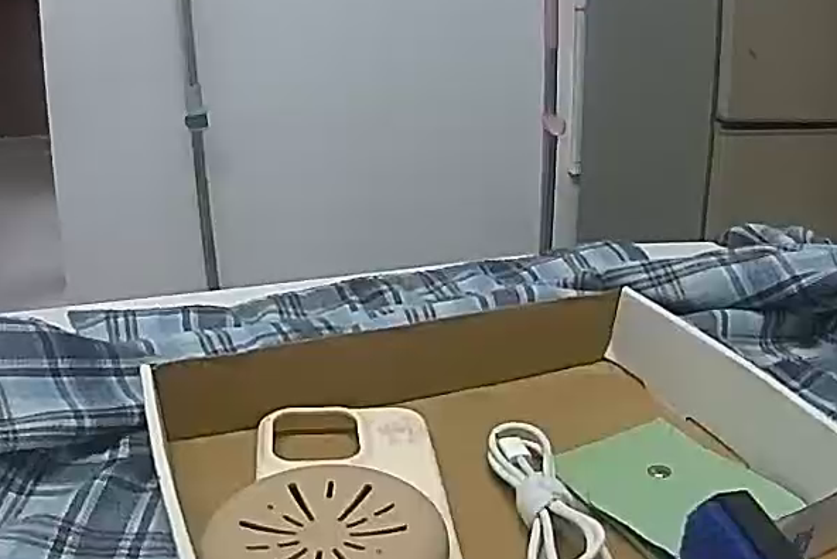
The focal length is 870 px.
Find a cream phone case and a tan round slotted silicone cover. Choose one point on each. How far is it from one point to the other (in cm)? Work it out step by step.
Cream phone case: at (390, 436), depth ≈ 35.7 cm
Tan round slotted silicone cover: at (327, 551), depth ≈ 26.6 cm
Gap across the image ≈ 3.2 cm
Depth gap = 35.7 - 26.6 = 9.1 cm
Total distance = sqrt(gap across the image^2 + depth gap^2) = sqrt(3.2^2 + 9.1^2) = 9.6 cm
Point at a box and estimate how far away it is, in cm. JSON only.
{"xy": [594, 365], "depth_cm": 42.9}
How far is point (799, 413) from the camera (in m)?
0.306
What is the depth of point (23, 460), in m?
0.348
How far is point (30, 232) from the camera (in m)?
2.915
